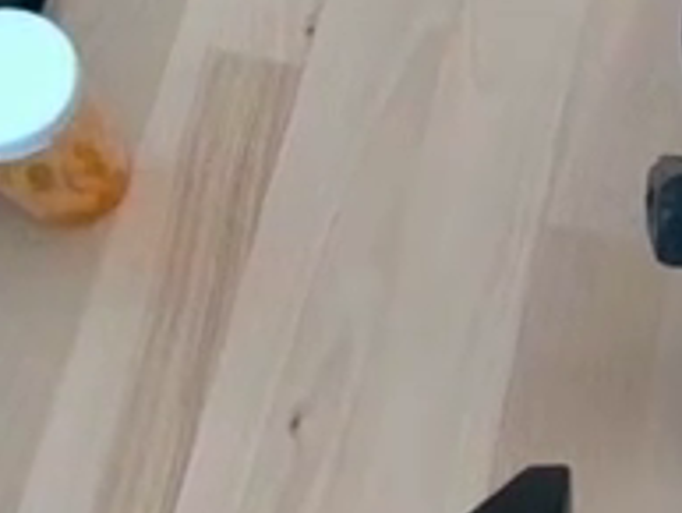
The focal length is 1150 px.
More than 0.24 m between the camera and pixel (37, 376)? Write 1 for yes and 0 for no. Answer: 1
What's the distance from my viewpoint to pixel (136, 419)? A rough figure will do. Answer: roughly 0.39 m
If I'm looking through this camera, how far away is pixel (528, 178)? A rough figure will do. Answer: roughly 0.41 m
Are the camera and pixel (581, 490) separated by more than 0.8 m? Write 1 for yes and 0 for no. Answer: 0
